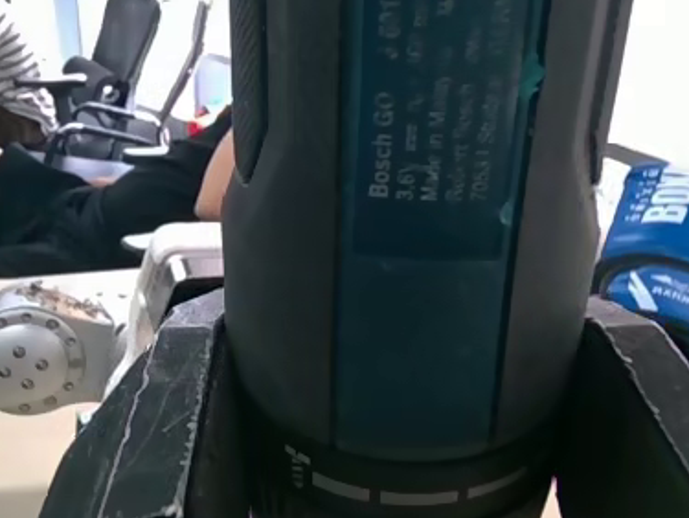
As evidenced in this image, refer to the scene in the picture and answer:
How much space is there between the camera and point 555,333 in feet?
0.225

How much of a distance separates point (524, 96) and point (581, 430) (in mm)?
38

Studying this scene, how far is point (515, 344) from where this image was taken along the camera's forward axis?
6.6 cm

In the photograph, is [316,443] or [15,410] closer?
[316,443]

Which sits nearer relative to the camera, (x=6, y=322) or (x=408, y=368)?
(x=408, y=368)

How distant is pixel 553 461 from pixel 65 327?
30.3 centimetres

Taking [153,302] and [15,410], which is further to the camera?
[15,410]

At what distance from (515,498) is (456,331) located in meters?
0.024

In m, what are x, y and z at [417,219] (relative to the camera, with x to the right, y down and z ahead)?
(0.006, -0.003, 0.060)

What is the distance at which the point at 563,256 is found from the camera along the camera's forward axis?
65mm

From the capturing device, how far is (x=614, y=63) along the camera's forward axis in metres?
0.062

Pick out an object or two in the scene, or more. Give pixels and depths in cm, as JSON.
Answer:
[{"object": "thick black cylinder", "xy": [434, 158], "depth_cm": 5.9}]

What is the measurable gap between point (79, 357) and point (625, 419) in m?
0.319

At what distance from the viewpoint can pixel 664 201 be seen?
68.7cm

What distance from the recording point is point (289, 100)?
0.197ft

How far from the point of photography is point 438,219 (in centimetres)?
6.0

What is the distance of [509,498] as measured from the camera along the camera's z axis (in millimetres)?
76

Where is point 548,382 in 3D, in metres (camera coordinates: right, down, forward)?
(0.020, 0.012, 0.071)
